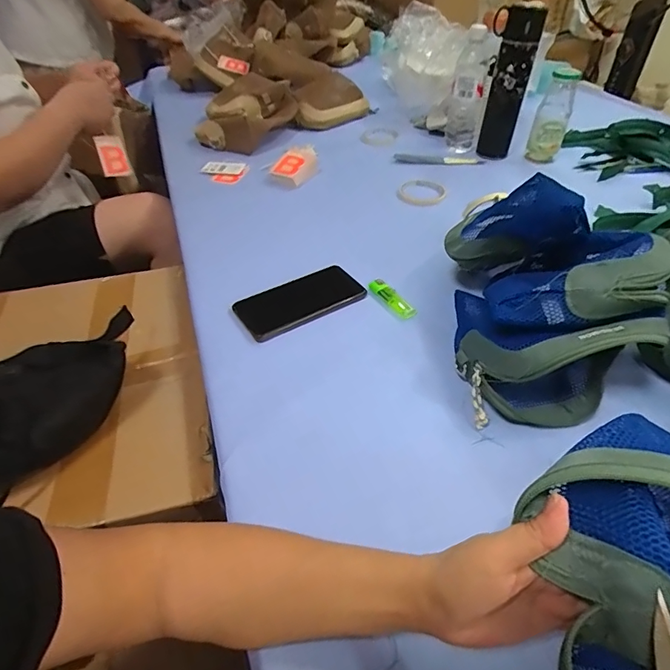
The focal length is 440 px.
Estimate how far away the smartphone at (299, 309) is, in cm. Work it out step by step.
Edge pixels: (244, 327), (354, 278)
Physical size parallel to the image plane ≈ 16.0 cm
Size in the image = √((354 − 244)² + (327 − 278)²) = 120 px
Distance = focal length × physical size / size in the image = 440 × 16.0 / 120 = 58.7 cm
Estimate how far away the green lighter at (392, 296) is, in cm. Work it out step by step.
Edge pixels: (372, 280), (411, 317)
Physical size parallel to the image plane ≈ 7.2 cm
Size in the image = √((411 − 372)² + (317 − 280)²) = 54 px
Distance = focal length × physical size / size in the image = 440 × 7.2 / 54 = 58.7 cm
